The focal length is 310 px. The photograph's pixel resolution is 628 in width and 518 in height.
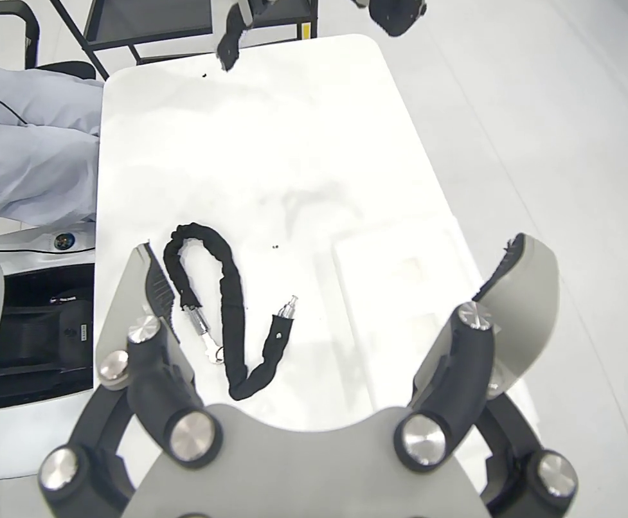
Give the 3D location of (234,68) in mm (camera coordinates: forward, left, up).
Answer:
(597, 168, 395)

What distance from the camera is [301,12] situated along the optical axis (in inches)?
35.38

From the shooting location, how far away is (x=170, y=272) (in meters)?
0.483

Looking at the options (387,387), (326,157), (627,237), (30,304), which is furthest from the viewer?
(627,237)

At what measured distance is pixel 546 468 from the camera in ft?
0.224

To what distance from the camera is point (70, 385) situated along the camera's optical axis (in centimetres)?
73.5

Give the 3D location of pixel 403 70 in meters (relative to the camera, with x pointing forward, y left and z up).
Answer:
(1.369, -0.430, 0.908)

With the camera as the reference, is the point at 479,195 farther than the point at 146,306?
Yes

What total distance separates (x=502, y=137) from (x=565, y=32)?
0.968 meters

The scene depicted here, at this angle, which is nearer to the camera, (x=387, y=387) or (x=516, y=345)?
(x=516, y=345)

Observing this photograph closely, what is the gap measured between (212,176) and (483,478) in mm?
612

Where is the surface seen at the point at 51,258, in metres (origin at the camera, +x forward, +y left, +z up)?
(0.742, 0.647, 0.000)

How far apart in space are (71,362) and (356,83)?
3.091 feet

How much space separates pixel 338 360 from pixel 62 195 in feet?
2.309

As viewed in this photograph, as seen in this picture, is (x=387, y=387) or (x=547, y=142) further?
(x=547, y=142)

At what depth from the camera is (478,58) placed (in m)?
1.405

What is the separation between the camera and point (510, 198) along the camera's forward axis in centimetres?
119.6

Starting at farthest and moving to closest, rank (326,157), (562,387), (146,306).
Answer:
(562,387), (326,157), (146,306)

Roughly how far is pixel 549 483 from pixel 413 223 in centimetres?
43.8

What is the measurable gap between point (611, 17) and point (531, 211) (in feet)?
5.378

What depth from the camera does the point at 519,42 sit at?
144.4 cm

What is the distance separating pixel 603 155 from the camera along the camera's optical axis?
4.150 ft

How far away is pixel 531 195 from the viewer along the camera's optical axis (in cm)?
120.1
